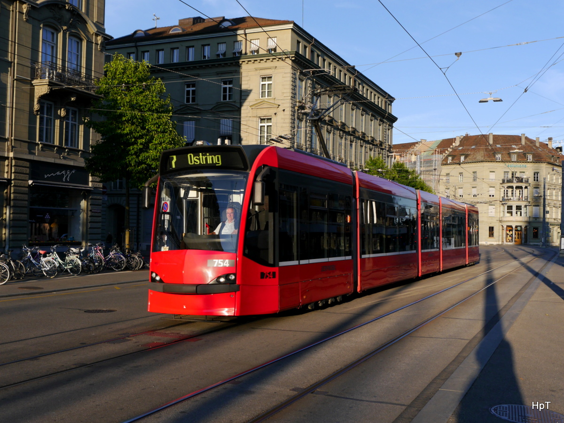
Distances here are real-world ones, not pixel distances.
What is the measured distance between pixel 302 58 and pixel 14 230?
1018 inches

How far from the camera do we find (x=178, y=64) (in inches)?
1818

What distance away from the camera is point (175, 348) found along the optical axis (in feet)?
25.6

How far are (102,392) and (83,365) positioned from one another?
4.10 feet

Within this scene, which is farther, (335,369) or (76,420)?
(335,369)

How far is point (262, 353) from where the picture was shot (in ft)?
25.0

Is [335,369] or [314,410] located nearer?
[314,410]

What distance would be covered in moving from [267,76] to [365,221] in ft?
103

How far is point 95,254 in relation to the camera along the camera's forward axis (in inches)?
885

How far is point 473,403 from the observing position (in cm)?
545

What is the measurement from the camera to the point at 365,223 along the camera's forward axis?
14016 millimetres

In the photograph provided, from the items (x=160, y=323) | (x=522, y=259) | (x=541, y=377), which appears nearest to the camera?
(x=541, y=377)

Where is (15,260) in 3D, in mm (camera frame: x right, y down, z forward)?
(-8717, 1605, 18734)

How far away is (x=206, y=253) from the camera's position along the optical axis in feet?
29.6

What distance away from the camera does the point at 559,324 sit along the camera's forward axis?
34.4 ft

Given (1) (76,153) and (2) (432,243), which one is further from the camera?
(1) (76,153)

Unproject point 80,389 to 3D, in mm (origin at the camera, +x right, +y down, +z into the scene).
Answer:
(-2021, 1781, 5738)

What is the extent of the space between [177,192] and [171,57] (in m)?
39.8

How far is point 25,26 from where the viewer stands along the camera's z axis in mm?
24469

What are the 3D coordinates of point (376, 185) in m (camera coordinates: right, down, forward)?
(2.46, -0.67, 14.99)

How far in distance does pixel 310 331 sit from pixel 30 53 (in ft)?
69.2

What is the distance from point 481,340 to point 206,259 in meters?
4.36

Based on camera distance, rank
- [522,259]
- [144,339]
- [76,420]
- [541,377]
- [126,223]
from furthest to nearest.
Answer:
[522,259]
[126,223]
[144,339]
[541,377]
[76,420]
